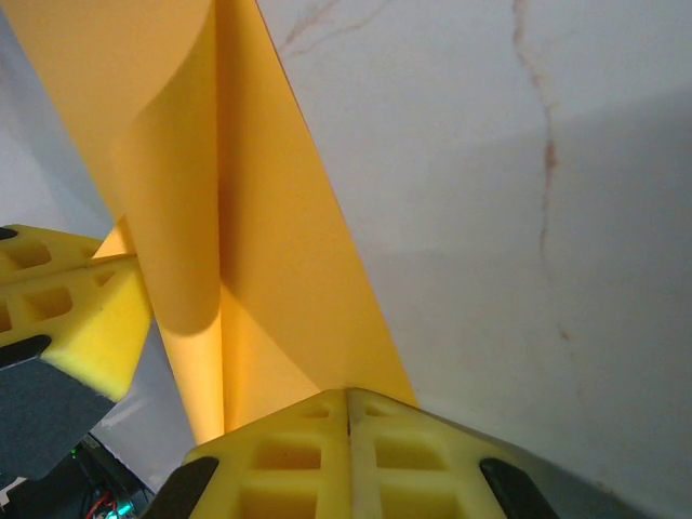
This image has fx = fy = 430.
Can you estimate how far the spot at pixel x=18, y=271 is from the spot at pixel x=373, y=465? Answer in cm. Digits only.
11.0
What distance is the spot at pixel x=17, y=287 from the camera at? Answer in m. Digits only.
0.107
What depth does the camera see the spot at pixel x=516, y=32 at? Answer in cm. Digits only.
4.6
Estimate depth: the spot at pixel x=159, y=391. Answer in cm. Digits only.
19.1
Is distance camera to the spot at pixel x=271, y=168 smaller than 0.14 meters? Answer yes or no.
Yes
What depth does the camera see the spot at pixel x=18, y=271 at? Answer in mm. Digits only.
114
